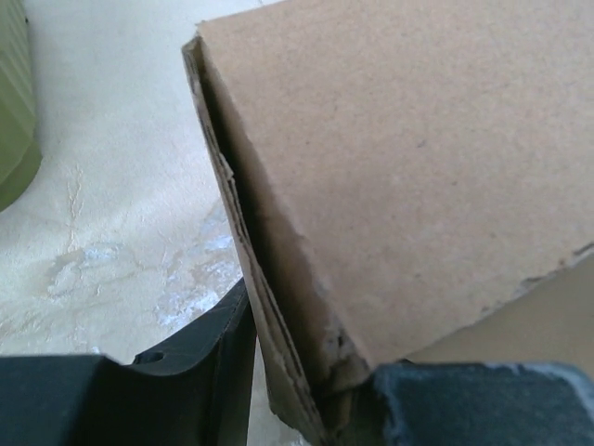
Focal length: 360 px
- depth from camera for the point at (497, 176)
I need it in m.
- 0.074 m from the camera.
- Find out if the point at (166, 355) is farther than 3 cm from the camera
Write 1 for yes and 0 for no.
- 1
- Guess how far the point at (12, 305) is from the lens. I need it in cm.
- It's 20.1 cm away.
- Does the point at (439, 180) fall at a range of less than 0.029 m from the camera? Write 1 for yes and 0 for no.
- 0
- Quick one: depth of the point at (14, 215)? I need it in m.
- Estimated at 0.222 m.
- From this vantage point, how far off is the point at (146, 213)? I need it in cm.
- 23.5 cm, roughly.
